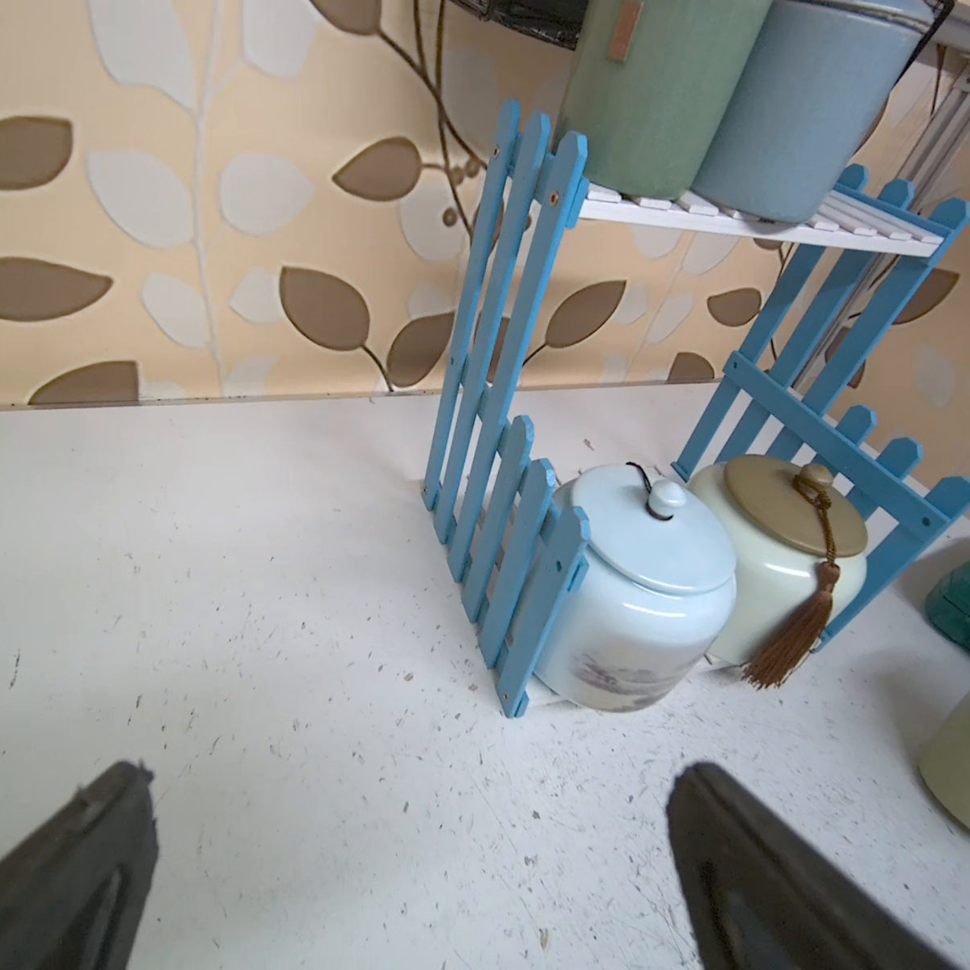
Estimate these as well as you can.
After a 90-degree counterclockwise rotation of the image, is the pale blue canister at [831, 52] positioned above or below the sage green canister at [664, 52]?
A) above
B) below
A
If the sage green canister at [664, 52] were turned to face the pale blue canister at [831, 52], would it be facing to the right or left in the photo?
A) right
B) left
A
